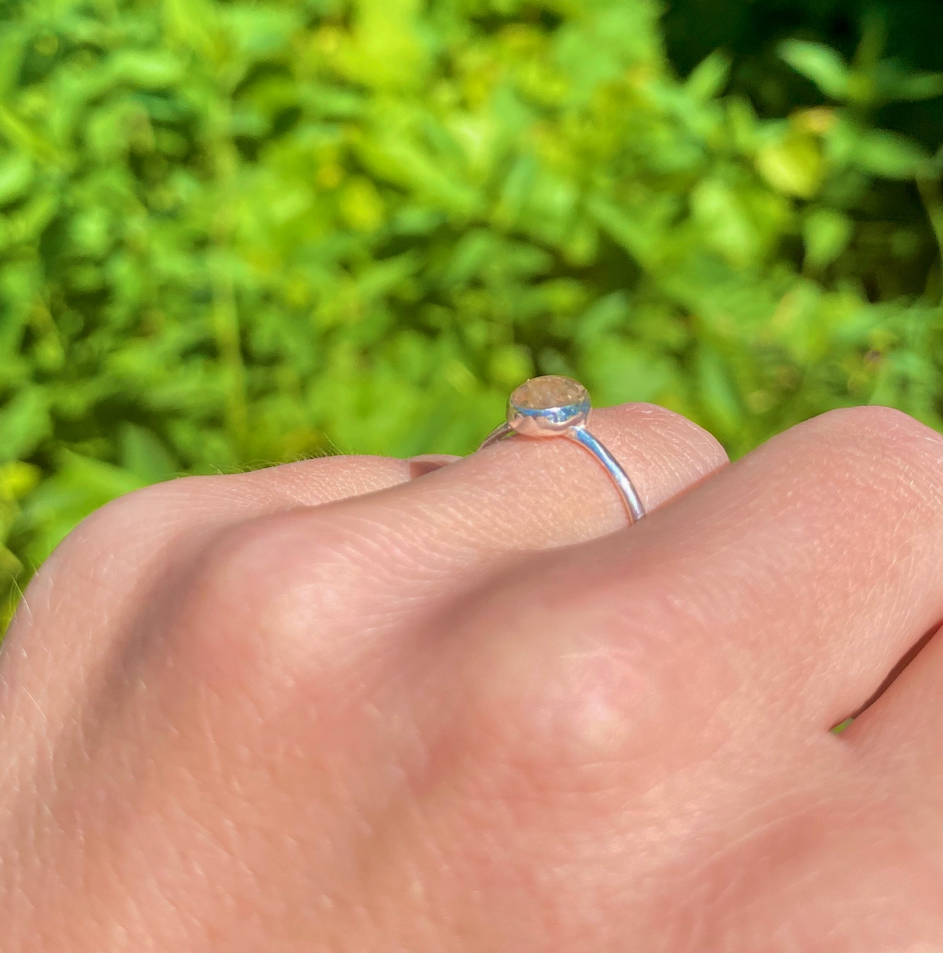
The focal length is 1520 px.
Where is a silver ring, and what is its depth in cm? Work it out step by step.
Position in the image: (563, 420)
Edges: (517, 388), (643, 506)
Size in the image = √((643 − 517)² + (506 − 388)²) = 173 px
Real size ≈ 1.5 cm
Distance = focal length × real size ÷ size in the image = 1520 × 1.5 ÷ 173 = 13.2 cm
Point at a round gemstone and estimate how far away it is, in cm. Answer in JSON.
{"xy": [548, 393], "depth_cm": 13.6}
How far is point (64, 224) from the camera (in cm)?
20.0
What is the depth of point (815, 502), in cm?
11.7
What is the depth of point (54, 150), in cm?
19.3
